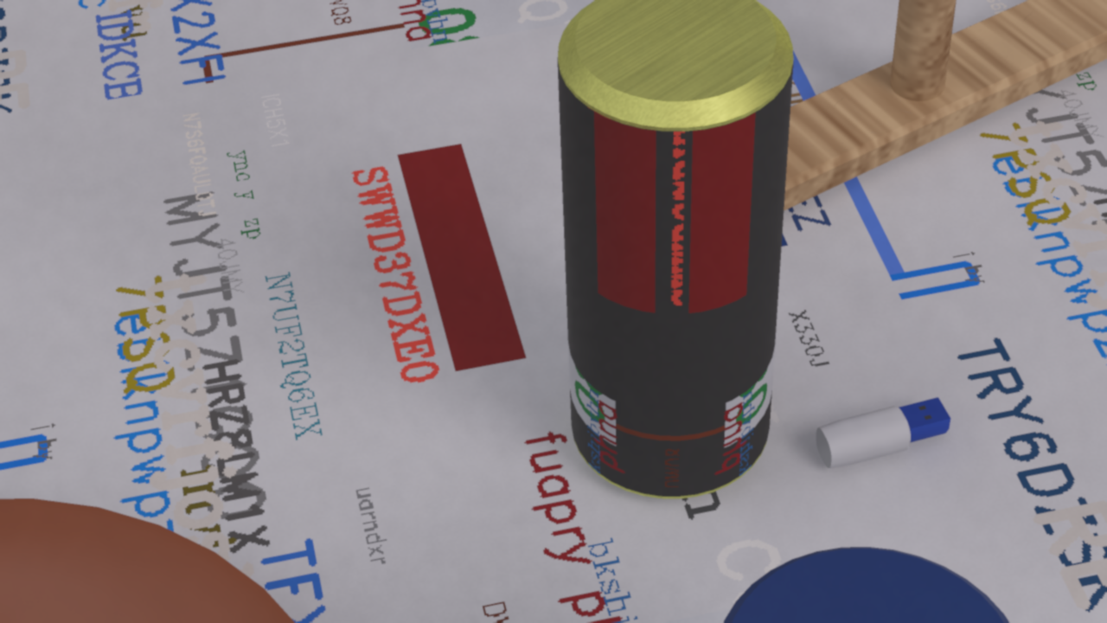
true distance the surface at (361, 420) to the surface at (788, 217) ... 6 in
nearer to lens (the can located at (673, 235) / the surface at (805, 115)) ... the can located at (673, 235)
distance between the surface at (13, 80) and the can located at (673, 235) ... 12 in
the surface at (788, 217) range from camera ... 24 in
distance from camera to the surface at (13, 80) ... 27 in
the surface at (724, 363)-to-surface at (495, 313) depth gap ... 3 in
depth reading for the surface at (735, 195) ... 18 in
